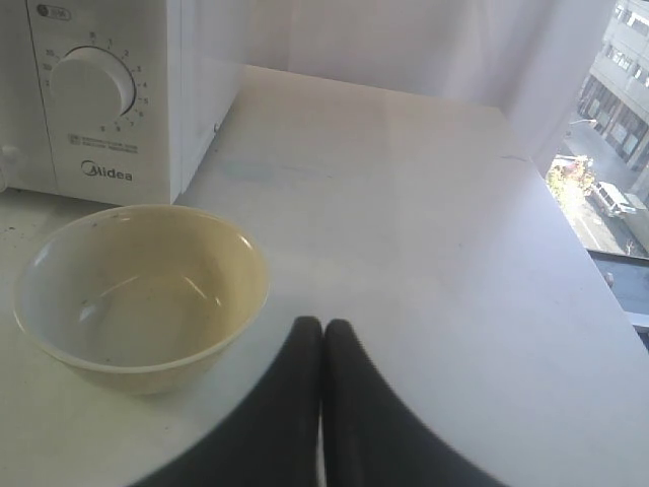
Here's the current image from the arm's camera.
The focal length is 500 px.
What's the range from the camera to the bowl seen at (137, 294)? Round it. About 32 cm.
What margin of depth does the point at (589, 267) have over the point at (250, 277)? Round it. About 15 cm.
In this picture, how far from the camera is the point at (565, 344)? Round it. About 36 cm.
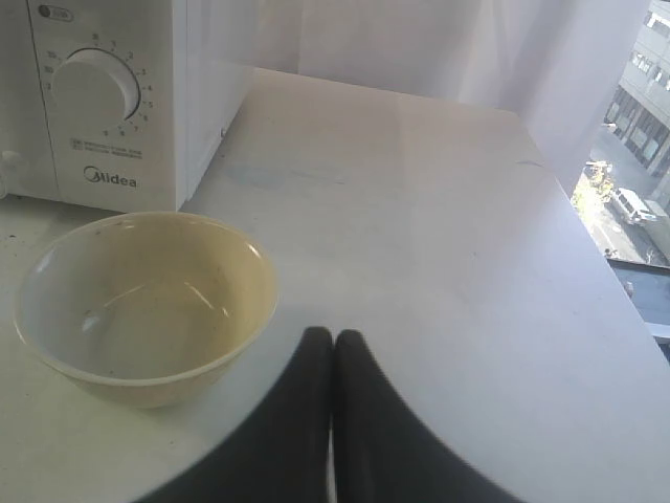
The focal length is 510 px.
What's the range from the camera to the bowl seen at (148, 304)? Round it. About 32 cm.
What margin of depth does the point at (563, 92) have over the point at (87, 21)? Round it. About 46 cm.
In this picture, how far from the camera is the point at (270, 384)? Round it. About 30 cm.
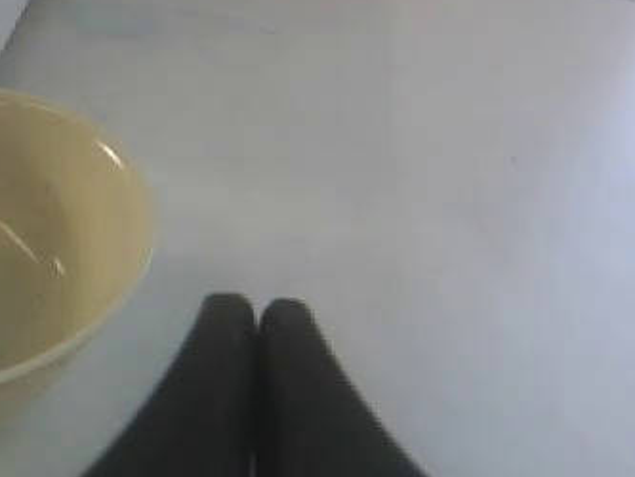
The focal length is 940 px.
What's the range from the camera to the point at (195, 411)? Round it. About 9 cm.
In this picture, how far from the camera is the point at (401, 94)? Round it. About 48 cm.
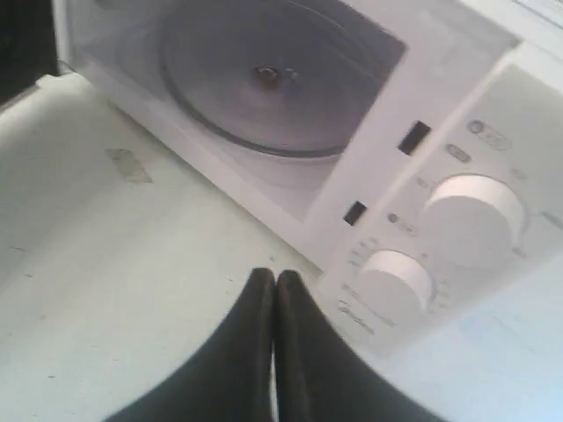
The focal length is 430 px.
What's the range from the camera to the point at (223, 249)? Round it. About 40 cm.
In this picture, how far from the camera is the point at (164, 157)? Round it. About 44 cm.
